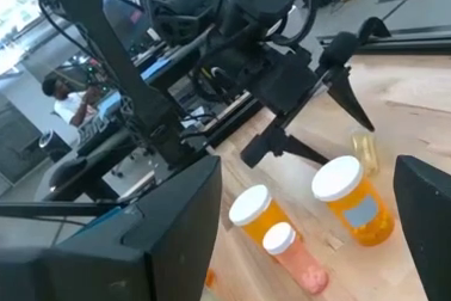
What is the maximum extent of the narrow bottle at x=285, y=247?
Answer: 0.07 m
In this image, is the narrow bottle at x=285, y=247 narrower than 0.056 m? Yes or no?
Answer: Yes
